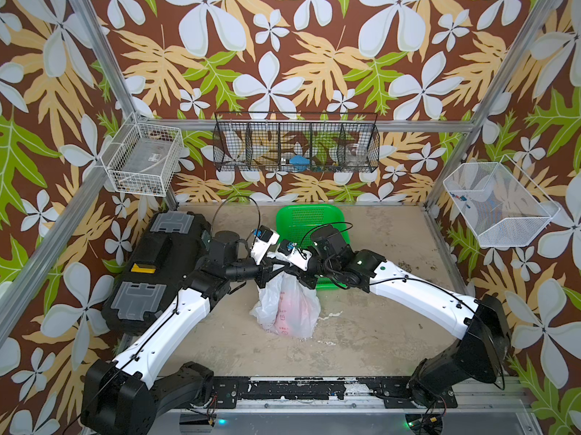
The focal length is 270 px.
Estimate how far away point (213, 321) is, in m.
0.89
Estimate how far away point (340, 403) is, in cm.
74.7
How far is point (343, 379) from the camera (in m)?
0.78
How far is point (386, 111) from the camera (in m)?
0.93
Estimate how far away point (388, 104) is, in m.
0.91
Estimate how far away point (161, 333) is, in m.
0.46
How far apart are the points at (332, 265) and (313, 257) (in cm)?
9.5
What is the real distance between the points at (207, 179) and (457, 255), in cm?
108.9
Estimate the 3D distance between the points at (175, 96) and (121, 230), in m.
0.48
